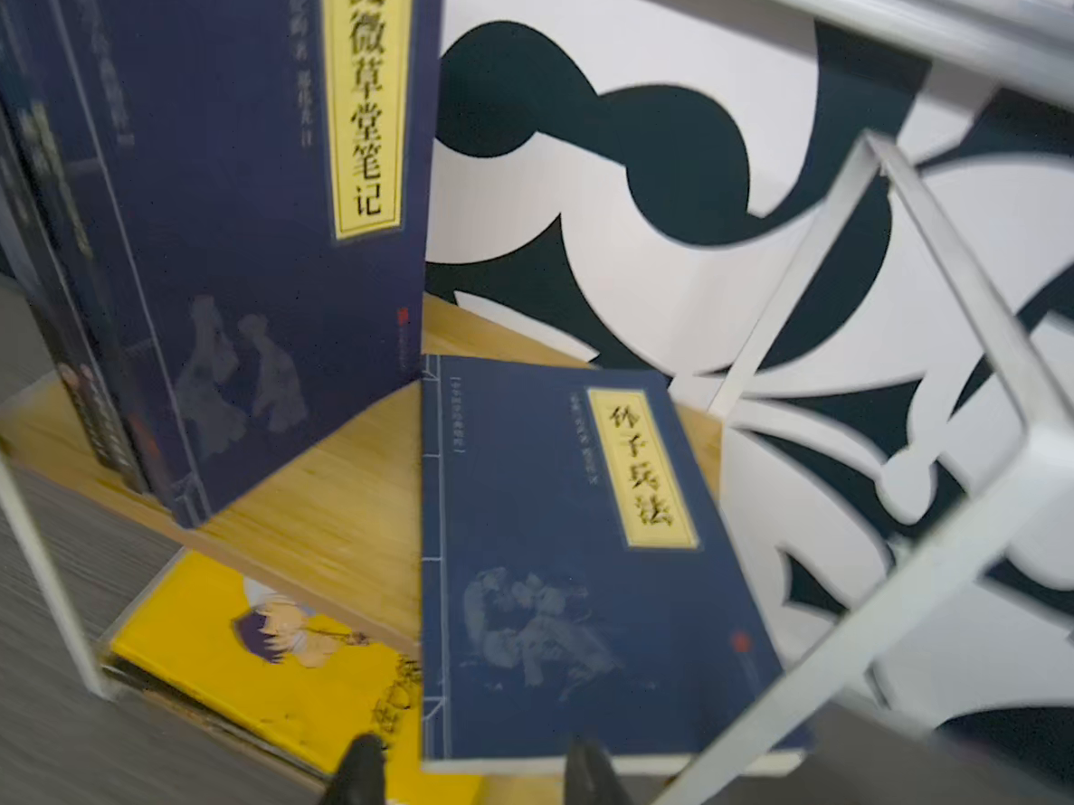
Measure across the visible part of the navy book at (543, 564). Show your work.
Actual span: about 12.9 cm
Edge pixels: (423, 564), (739, 565)
Apparent span = sqrt((739 - 423)^2 + (565 - 564)^2) = 316 px
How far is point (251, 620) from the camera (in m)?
0.353
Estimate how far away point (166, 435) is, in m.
0.206
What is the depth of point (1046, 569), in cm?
42.6
